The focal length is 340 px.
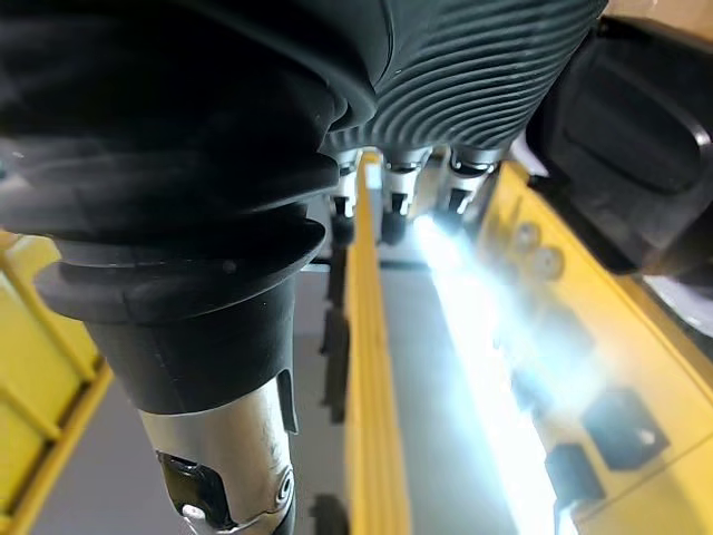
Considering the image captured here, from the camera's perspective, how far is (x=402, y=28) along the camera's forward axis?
0.221 ft

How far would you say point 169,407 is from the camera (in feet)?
0.227

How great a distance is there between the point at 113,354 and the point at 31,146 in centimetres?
3.7

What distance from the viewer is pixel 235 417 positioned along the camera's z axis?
0.076 metres

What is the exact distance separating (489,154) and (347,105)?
66mm

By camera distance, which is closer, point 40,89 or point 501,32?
point 40,89

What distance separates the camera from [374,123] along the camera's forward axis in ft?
0.328

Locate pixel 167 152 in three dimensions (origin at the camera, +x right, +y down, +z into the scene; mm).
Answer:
(-26, -19, 49)

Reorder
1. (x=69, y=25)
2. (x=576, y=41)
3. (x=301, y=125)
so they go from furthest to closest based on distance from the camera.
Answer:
(x=576, y=41)
(x=301, y=125)
(x=69, y=25)

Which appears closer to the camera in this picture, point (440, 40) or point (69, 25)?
point (69, 25)

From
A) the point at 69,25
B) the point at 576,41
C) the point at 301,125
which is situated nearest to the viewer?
the point at 69,25

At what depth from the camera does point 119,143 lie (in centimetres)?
4.6

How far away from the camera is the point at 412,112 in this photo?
9.3cm

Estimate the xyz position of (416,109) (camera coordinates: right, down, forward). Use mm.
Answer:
(18, -47, 91)

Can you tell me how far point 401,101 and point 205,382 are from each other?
0.083 metres

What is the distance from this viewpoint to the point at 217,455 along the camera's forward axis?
3.09 inches

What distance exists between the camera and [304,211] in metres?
0.075

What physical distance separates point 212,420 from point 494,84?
0.104 m

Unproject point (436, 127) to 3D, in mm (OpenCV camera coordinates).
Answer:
(25, -45, 98)

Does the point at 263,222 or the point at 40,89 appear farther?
the point at 263,222

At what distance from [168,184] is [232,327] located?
0.028m

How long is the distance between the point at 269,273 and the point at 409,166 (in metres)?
0.096

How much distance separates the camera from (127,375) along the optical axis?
64 mm
